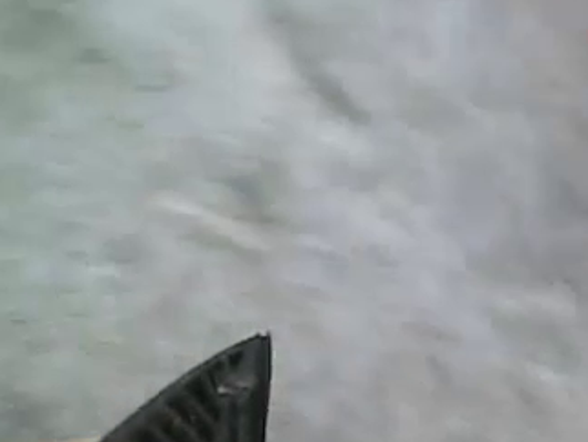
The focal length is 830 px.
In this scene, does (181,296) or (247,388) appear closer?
(247,388)

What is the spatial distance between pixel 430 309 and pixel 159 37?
0.103 metres

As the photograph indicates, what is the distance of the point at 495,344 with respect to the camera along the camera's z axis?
0.769 ft

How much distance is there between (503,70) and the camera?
0.697 ft

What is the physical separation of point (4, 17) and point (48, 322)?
83 millimetres

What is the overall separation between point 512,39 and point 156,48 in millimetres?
91

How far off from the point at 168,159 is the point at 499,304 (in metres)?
0.099

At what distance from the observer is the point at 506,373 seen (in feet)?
0.779

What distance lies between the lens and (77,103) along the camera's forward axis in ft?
0.712

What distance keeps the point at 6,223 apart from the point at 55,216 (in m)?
0.013

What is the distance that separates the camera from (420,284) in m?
0.229

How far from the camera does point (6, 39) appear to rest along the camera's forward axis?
212mm

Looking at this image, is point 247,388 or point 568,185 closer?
point 247,388

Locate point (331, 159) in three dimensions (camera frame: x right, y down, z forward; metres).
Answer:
(0.010, -0.016, 0.220)

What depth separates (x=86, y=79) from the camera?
0.215 meters

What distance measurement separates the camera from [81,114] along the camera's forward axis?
8.57 inches

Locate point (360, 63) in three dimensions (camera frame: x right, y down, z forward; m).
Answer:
(0.017, -0.041, 0.213)

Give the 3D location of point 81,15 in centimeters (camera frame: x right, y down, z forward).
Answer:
(-5.3, -5.1, 21.0)

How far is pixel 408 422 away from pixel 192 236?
8.4cm

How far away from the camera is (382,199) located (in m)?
0.223

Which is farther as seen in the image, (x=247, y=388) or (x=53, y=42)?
(x=53, y=42)
